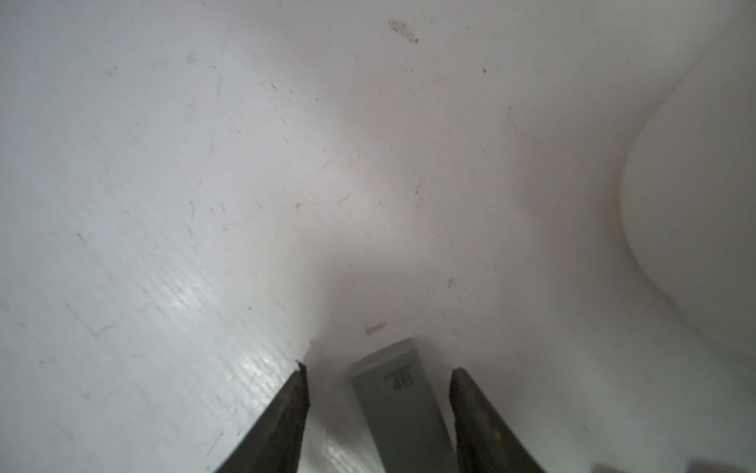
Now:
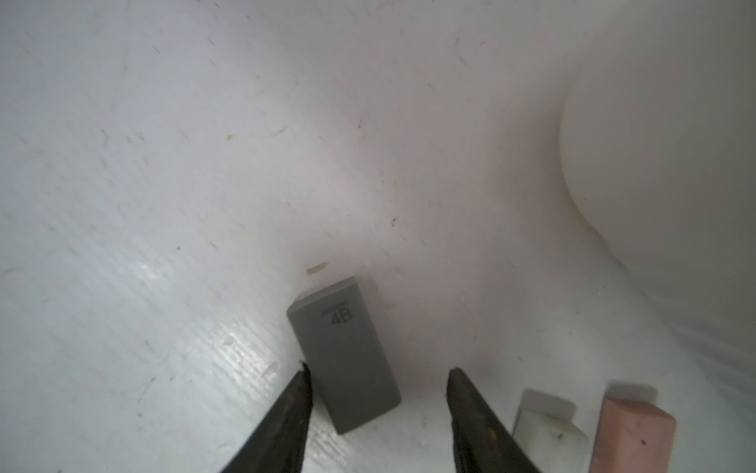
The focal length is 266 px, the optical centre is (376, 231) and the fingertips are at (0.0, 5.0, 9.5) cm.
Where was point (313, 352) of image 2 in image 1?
[375, 418]
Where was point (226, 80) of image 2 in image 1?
[297, 154]
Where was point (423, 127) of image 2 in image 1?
[478, 191]
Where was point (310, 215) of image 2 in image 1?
[370, 276]
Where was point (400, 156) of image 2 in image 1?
[456, 219]
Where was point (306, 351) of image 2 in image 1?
[368, 415]
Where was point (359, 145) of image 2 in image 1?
[416, 210]
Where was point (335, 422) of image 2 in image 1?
out of view
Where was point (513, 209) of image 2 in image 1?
[572, 271]
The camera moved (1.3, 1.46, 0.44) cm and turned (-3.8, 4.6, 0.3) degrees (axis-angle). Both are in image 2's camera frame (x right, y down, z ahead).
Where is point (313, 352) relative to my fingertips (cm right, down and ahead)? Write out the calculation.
Same point in image 1: (375, 418)
Lens distortion: small
Corrected for the turn = (375, 418) rotated by (3.8, -4.6, -0.3) degrees = (355, 393)
Disparity in x = 355 - 313 = 42 px
Pixels from centre = 355 - 376 = -21 px
Depth = (focal length * move right - pixels from centre * move ahead) / disparity = (266 * 1.3 - (-21) * 0.44) / 42 = (345.8 - (-9.24)) / 42 = 355.04 / 42 = 8.5 cm
Right of the camera ≈ -2.0 cm
Down from the camera ≈ 3.6 cm
From the fingertips = (right, down, depth) - fingertips = (-2.0, 3.6, 8.5) - (0.0, 5.0, 9.5) = (-2.0, -1.4, -1.0) cm
Between the fingers? maybe
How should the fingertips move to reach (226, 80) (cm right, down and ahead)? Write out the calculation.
Same point in image 1: (297, 154)
Lens distortion: small
Corrected for the turn = (297, 154) rotated by (3.8, -4.6, -0.3) degrees = (271, 132)
Disparity in y = 132 - 80 = 52 px
Pixels from centre = 132 - 231 = -99 px
Depth = (focal length * move down - pixels from centre * move ahead) / disparity = (266 * 1.46 - (-99) * 0.44) / 52 = (388.36 - (-43.56)) / 52 = 431.92 / 52 = 8.3 cm
Right of the camera ≈ -4.7 cm
Down from the camera ≈ -4.4 cm
From the fingertips = (right, down, depth) - fingertips = (-4.7, -4.4, 8.3) - (0.0, 5.0, 9.5) = (-4.7, -9.4, -1.2) cm
Between the fingers? no
